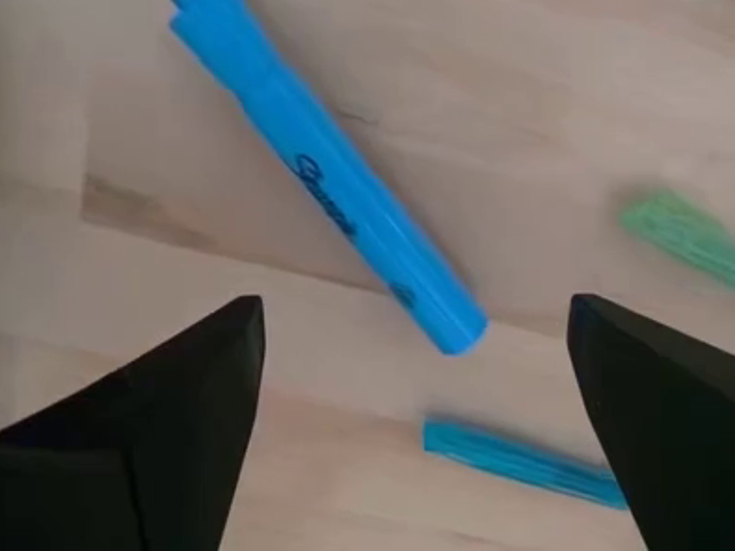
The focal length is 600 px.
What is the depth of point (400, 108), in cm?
16.2
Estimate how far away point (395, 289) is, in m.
0.169
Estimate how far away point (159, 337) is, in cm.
19.3
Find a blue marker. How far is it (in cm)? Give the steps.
Pixel: (216, 26)
Edge pixels: (304, 181), (350, 143)
Size in the image = √((350 - 304)² + (181 - 143)²) = 60 px
Physical size ≈ 1.5 cm
Distance = focal length · physical size / size in the image = 600 · 1.5 / 60 = 15.0 cm
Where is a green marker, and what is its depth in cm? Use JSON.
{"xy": [663, 218], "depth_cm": 17.5}
